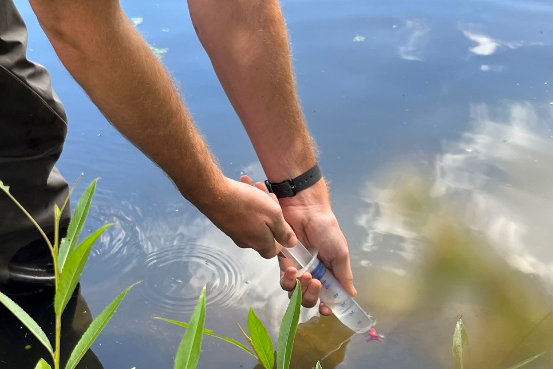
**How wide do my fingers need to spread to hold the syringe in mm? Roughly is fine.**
30mm

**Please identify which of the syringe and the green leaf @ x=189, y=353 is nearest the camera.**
the green leaf

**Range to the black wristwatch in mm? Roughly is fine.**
1107mm

